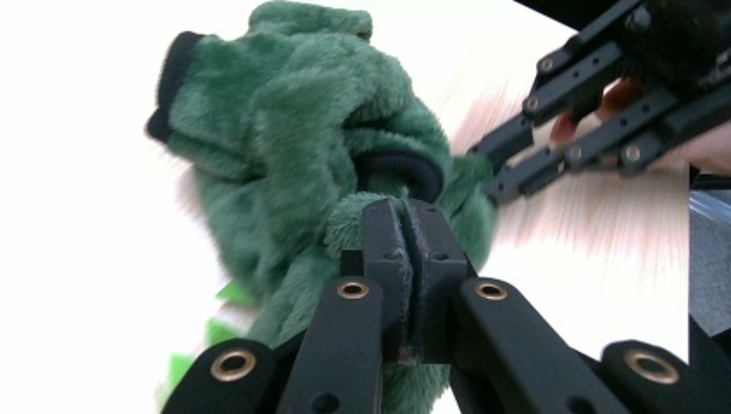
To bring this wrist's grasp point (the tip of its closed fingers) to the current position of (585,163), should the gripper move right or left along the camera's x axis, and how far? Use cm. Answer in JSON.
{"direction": "right", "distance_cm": 9.3}

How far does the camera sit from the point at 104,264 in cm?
16.7

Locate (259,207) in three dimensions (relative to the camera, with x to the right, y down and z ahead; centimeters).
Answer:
(-4.6, 0.0, 16.1)

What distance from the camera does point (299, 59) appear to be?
0.159 m

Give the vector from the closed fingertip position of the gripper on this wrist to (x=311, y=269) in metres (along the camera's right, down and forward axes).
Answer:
(-0.028, 0.014, 0.013)

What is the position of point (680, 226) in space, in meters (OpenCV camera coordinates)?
(0.208, 0.013, 0.245)

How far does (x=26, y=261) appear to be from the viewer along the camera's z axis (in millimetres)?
162

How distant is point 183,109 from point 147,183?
56 mm

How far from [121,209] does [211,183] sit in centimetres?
4.9

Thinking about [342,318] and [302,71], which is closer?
[342,318]

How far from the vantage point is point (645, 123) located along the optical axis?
0.166 meters

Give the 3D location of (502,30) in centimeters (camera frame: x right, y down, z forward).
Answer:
(11.7, -15.1, 31.7)

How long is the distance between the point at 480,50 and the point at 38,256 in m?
0.308

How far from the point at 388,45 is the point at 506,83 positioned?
93 mm

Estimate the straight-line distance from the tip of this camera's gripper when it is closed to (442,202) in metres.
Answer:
0.069

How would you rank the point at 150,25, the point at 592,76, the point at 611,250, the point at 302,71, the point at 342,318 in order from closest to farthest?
1. the point at 342,318
2. the point at 302,71
3. the point at 592,76
4. the point at 611,250
5. the point at 150,25

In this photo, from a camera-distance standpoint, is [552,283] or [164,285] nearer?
[164,285]

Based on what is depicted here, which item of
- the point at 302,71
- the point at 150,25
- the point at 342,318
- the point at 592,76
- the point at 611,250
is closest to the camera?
the point at 342,318

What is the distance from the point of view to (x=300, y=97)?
146mm

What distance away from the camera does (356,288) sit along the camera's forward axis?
0.243 feet

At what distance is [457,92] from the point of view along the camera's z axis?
0.268 meters

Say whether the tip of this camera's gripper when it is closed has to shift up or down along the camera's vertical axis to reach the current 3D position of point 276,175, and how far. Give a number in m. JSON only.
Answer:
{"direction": "up", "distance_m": 0.020}

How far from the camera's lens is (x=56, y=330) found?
0.496ft

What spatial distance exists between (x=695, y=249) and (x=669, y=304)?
136.0 cm

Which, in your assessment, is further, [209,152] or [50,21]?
[50,21]

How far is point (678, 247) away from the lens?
236mm

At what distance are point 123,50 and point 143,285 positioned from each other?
15.5 centimetres
